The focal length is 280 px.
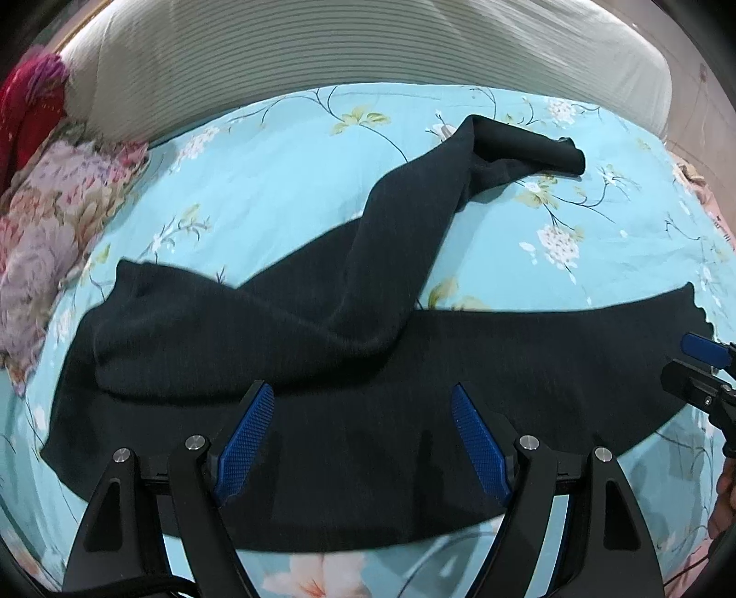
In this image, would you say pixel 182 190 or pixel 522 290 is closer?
pixel 522 290

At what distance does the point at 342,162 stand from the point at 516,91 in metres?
0.376

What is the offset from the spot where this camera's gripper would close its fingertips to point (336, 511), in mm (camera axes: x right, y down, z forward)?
(-16, 85, 4)

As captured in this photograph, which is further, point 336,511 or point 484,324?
point 484,324

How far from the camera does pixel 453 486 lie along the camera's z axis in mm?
135

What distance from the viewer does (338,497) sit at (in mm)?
139

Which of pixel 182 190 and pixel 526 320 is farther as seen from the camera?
pixel 182 190

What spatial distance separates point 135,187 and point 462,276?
518 millimetres

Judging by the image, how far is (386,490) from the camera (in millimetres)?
139

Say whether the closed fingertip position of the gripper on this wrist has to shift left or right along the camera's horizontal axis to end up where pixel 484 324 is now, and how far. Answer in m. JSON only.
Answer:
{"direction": "right", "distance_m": 0.082}

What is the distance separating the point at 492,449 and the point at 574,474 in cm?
3.2

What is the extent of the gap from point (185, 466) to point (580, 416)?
0.214m

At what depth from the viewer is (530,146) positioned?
25.4cm

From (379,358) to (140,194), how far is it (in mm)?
469

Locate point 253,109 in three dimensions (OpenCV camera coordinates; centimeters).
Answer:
(-19.1, -33.7, 37.0)

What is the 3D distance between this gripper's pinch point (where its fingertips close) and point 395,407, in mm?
47

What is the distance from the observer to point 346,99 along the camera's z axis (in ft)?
1.120

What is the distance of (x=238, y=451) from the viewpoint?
0.261ft

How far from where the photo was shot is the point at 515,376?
0.533 ft

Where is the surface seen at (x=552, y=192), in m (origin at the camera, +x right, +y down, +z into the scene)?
(0.199, -0.122, 0.235)

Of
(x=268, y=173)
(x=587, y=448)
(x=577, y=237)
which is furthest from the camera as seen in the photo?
(x=268, y=173)

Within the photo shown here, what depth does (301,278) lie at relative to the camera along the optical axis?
21.3cm

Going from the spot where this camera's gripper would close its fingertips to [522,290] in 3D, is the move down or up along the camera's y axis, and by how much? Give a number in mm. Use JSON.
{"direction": "up", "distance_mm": 49}

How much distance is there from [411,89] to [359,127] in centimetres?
12.0

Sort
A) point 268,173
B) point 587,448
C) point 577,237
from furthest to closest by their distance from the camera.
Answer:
1. point 268,173
2. point 577,237
3. point 587,448

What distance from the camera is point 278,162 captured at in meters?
0.317

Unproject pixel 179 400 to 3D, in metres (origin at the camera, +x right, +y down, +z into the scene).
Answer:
(-0.145, 0.073, 0.178)
